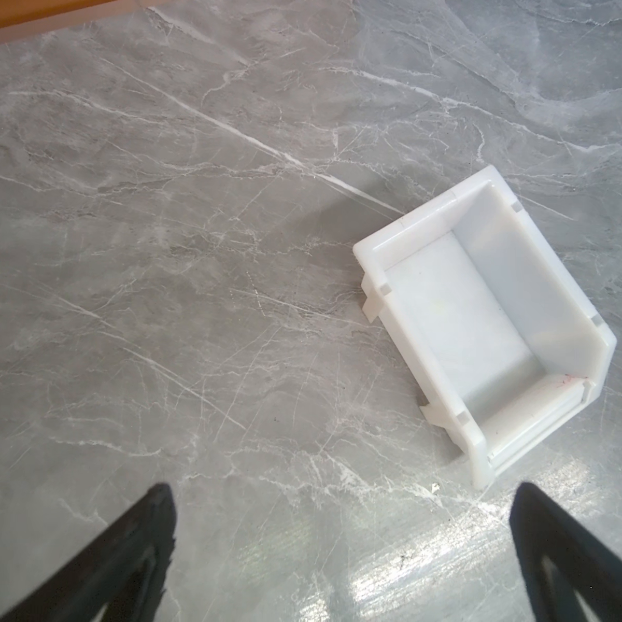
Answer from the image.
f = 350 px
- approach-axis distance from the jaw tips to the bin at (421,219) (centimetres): 17.8
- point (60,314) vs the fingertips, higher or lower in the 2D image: higher
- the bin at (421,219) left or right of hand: right
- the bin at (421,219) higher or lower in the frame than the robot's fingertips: higher
